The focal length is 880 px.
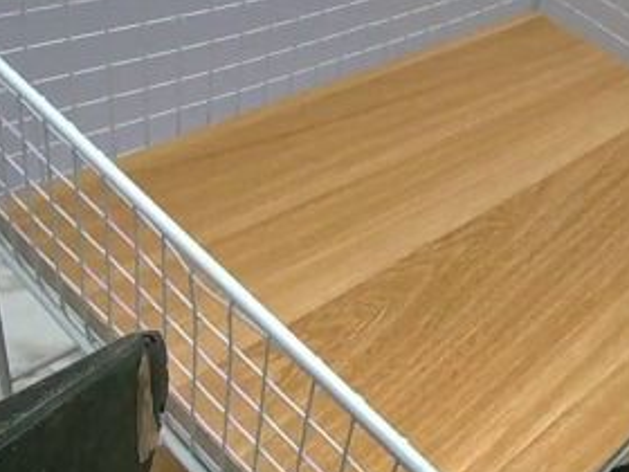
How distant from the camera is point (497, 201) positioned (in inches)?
12.87

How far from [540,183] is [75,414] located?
25.3cm

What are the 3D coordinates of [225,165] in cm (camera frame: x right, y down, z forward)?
(-3.1, -2.5, 32.5)

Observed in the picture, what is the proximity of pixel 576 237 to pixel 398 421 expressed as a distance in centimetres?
11.4

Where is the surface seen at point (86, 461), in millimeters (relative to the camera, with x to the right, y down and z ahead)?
(-30, 30, 123)

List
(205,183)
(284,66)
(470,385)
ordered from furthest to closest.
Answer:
(284,66)
(205,183)
(470,385)

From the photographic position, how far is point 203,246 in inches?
11.50

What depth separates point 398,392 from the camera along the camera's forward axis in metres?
0.26

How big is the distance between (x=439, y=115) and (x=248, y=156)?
0.285ft

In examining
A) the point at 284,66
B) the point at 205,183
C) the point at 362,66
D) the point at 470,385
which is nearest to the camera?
the point at 470,385

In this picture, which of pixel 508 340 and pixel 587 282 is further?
pixel 587 282

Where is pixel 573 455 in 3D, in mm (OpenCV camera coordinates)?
(74, 63, 243)

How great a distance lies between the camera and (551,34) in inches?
17.05

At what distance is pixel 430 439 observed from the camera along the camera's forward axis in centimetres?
24.3

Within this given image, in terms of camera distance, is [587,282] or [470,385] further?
[587,282]

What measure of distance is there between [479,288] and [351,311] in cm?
4.6

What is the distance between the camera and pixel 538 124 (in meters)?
0.37

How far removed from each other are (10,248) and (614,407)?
0.20m

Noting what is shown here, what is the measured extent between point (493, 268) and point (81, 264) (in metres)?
0.13

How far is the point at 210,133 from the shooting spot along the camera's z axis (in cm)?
33.8

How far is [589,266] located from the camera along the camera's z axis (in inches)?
11.99

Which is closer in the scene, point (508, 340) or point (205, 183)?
point (508, 340)

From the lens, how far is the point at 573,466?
0.789 ft
